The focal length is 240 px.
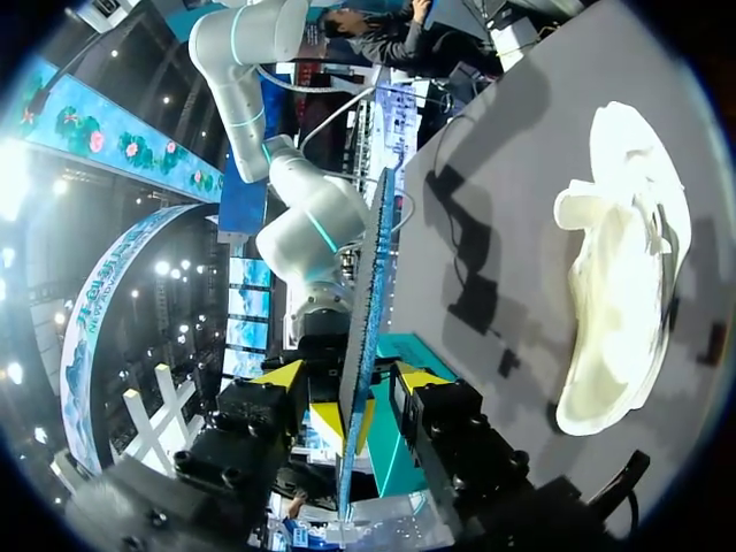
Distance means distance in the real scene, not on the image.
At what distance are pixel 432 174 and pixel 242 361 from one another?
274.63 inches

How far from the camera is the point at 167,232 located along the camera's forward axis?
3.984m

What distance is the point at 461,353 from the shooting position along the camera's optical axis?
1.474 feet

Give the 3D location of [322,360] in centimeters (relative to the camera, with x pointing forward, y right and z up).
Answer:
(21.2, -3.4, -7.8)

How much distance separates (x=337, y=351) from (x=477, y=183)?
0.419 metres

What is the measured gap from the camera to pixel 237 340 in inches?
234.79

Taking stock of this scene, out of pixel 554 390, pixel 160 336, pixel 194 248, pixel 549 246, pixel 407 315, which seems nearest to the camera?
pixel 554 390

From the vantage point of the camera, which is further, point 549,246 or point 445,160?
point 445,160

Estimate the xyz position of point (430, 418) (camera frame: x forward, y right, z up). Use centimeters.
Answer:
(6.9, 2.4, -4.8)

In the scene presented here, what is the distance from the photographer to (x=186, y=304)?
491.6cm

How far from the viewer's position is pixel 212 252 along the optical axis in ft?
18.619

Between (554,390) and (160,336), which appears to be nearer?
(554,390)

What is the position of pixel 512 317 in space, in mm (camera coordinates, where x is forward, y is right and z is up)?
(319, 234, -66)

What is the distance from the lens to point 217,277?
5.793 metres

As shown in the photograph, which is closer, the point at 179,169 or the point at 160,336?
the point at 179,169

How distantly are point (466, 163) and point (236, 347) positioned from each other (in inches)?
275.79

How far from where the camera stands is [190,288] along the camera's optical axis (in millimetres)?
5007

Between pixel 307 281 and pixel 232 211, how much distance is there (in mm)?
2175

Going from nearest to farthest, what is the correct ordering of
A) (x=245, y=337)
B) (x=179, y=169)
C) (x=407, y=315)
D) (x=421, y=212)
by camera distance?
1. (x=421, y=212)
2. (x=407, y=315)
3. (x=179, y=169)
4. (x=245, y=337)

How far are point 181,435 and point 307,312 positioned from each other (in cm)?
656.2

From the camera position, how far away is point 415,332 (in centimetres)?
71.2

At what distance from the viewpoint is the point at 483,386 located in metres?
0.357

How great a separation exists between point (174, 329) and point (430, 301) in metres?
6.082
